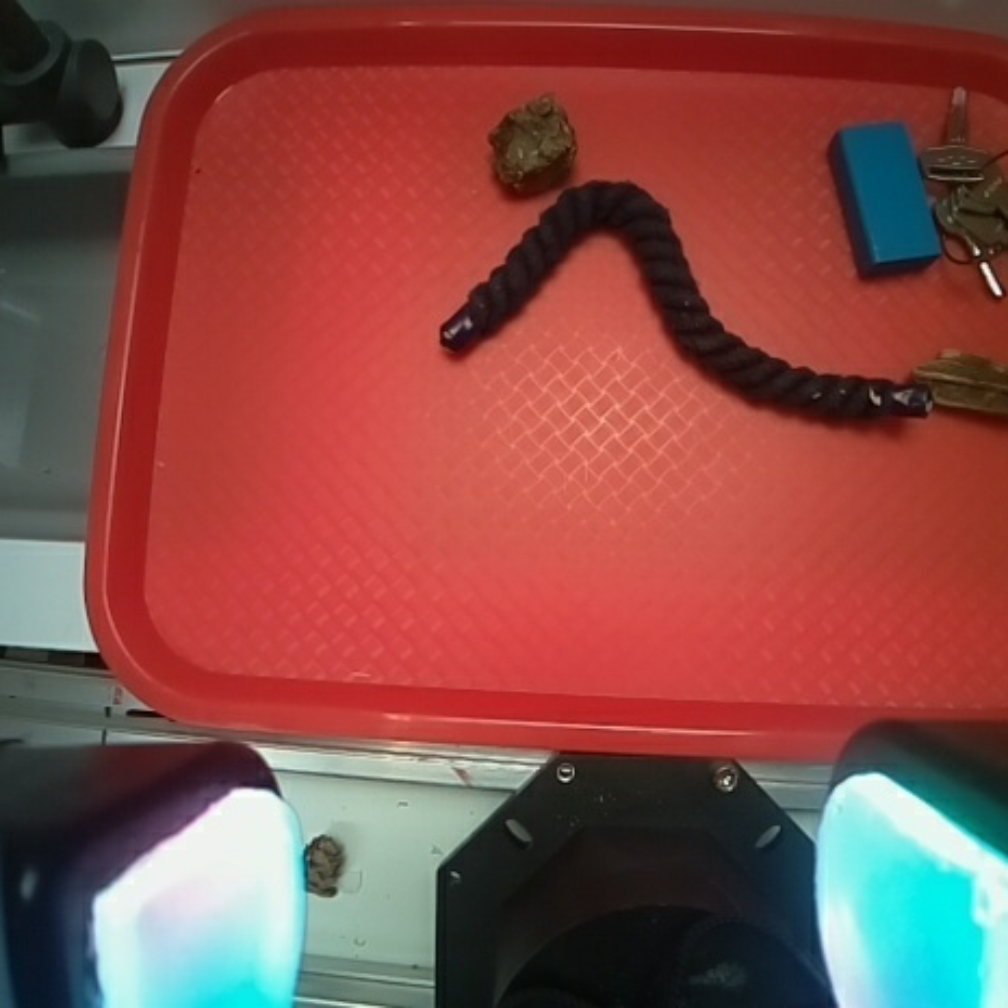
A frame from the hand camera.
**To pick up the blue block at pixel <885, 196>, how wide is it across? No need to be exact.**
33mm

**What's the straight distance from the keys at pixel <991, 204> over to the blue block at pixel <885, 196>? No need to be exact.**
51mm

